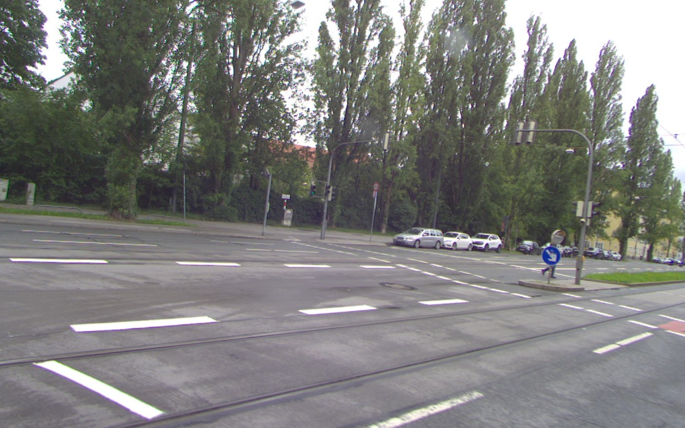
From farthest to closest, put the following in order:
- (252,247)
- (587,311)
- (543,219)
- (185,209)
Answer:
(543,219) → (185,209) → (252,247) → (587,311)

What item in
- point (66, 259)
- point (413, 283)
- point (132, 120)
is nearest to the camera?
point (66, 259)

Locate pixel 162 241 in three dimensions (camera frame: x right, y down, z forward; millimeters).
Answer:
(-5757, 844, 14538)

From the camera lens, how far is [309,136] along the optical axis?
37734mm

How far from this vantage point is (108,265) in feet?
28.4

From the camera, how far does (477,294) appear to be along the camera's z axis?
10990 millimetres

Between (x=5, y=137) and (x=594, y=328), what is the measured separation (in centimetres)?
2787

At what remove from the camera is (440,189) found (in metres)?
56.6

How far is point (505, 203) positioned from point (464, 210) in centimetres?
895

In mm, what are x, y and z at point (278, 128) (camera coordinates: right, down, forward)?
(-4641, -6030, 33306)

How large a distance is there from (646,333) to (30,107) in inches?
1080

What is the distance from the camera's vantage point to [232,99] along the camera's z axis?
30.1 meters

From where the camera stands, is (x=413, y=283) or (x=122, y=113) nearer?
(x=413, y=283)

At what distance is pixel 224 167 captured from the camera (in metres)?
30.7

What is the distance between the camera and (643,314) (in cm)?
1084

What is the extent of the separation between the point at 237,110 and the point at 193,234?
12009mm

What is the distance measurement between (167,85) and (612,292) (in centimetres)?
1910

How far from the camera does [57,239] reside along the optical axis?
462 inches

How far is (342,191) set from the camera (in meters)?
44.4

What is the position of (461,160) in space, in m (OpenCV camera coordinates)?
(13.60, -5.85, 52.07)

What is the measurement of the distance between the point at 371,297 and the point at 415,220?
37017 mm

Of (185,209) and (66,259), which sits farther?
(185,209)

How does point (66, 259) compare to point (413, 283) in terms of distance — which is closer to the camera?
point (66, 259)
